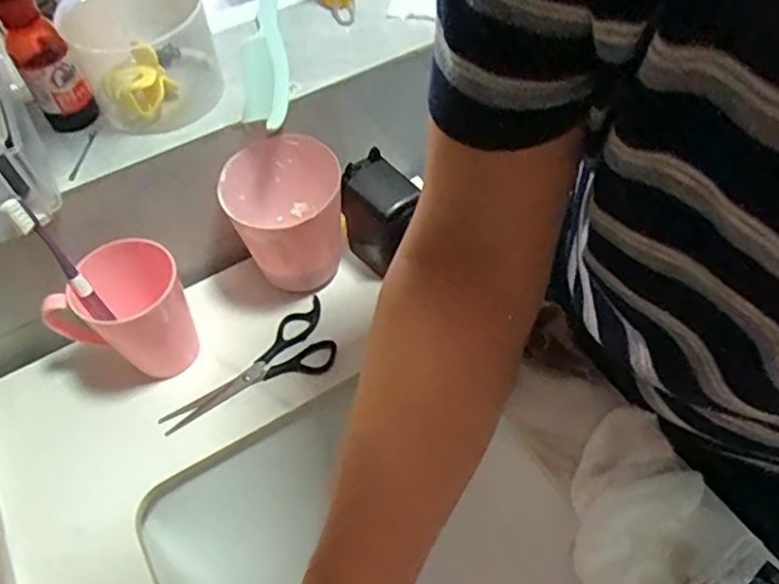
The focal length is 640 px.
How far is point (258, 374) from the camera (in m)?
0.58
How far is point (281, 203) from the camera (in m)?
0.55
